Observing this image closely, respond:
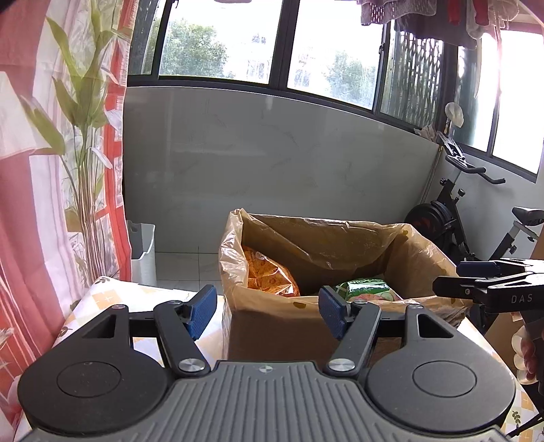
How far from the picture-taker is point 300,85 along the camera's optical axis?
4.579ft

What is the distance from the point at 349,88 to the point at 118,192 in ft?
5.068

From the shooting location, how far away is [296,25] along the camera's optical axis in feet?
3.921

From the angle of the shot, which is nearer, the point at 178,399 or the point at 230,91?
the point at 178,399

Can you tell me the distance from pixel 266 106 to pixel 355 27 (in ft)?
3.120

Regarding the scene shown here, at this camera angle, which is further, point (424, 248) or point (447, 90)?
point (447, 90)

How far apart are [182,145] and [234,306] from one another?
126.5 centimetres

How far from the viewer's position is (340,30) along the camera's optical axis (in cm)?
125.4

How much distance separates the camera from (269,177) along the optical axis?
1468 millimetres

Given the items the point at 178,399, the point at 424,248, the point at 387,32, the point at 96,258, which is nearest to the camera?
the point at 178,399

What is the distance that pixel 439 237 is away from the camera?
141.9 centimetres

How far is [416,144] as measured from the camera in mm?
1588

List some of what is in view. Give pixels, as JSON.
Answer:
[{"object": "bench", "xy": [112, 299]}]

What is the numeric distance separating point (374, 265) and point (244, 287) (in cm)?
28.3

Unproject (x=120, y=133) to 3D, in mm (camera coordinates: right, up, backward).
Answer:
(-403, 266, -582)

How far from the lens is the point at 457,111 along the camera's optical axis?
1436 millimetres

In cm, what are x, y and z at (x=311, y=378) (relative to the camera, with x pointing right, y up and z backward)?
(1.1, -3.7, -5.5)

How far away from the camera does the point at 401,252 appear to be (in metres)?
0.381
